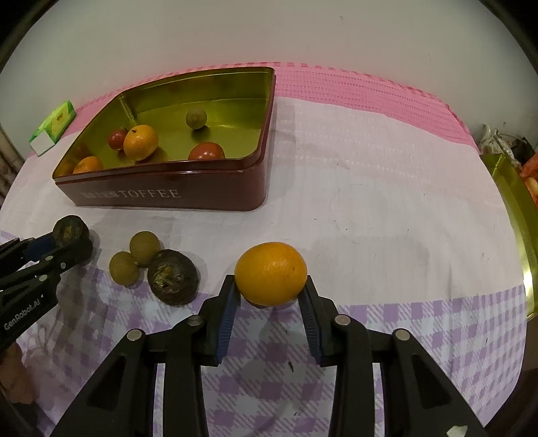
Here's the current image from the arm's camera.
Starting at the orange located at (271, 270) in the picture, which horizontal direction leads toward the dark wrinkled fruit located at (172, 275), left or right?

left

The arm sets a ruler down so it separates the orange located at (271, 270) from the dark wrinkled fruit located at (172, 275). Which side of the ruler is the orange located at (271, 270) on in the image, right or left?

right

If the image is split into two equal columns numbered 0 and 1 from the right, which holds the cloth located at (389, 204), column 0 or column 1?

column 0

